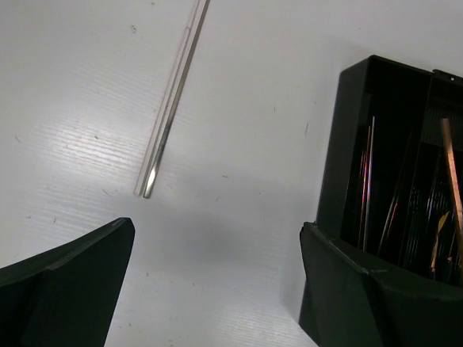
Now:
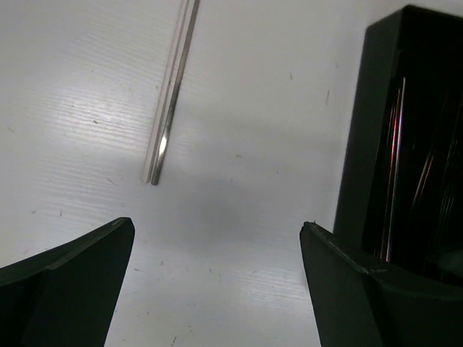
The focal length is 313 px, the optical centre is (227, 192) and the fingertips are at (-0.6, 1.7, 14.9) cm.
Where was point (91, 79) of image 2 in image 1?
[95, 99]
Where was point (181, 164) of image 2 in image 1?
[172, 181]
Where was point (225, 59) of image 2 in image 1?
[217, 91]
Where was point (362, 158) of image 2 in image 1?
[336, 186]
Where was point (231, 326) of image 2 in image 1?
[211, 343]
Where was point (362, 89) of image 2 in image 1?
[337, 125]
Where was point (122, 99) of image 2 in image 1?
[122, 118]
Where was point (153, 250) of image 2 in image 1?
[139, 263]
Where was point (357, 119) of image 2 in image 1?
[332, 151]
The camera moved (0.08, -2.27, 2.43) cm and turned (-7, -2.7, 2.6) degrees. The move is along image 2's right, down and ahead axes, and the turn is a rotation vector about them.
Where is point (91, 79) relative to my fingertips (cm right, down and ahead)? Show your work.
In image 1: (95, 99)
Lens distortion: small
Without the rotation = (95, 99) rotated by (7, 2.7, -2.6) degrees = (102, 64)
Parallax in y = 64 - 79 = -15 px
Pixels from centre = 64 - 192 = -128 px
Depth = (focal length * move down - pixels from centre * move ahead) / parallax = (313 * (-2.27) - (-128) * 2.43) / (-15) = (-710.51 - (-311.04)) / (-15) = -399.47 / (-15) = 26.6 cm
Right of the camera = (x - centre x) * depth / focal length = (91 - 227) * 26.6 / 313 = -11.6 cm
Down from the camera = (y - centre y) * depth / focal length = (79 - 192) * 26.6 / 313 = -9.6 cm
Offset = (right, down, depth) - fingertips = (-11.6, -9.6, 26.6) - (-0.6, 1.7, 14.9) = (-11.0, -11.3, 11.7) cm
If I closed now, would that point be between the fingertips? no
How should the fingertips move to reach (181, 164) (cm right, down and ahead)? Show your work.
In image 1: (172, 181)
Lens distortion: small
Without the rotation = (172, 181) rotated by (7, 2.7, -2.6) degrees = (185, 145)
Parallax in y = 145 - 164 = -19 px
Pixels from centre = 145 - 192 = -47 px
Depth = (focal length * move down - pixels from centre * move ahead) / parallax = (313 * (-2.27) - (-47) * 2.43) / (-19) = (-710.51 - (-114.21)) / (-19) = -596.3 / (-19) = 31.4 cm
Right of the camera = (x - centre x) * depth / focal length = (181 - 227) * 31.4 / 313 = -4.6 cm
Down from the camera = (y - centre y) * depth / focal length = (164 - 192) * 31.4 / 313 = -2.8 cm
Offset = (right, down, depth) - fingertips = (-4.6, -2.8, 31.4) - (-0.6, 1.7, 14.9) = (-4.0, -4.5, 16.5) cm
If I closed now, would that point be between the fingertips? no
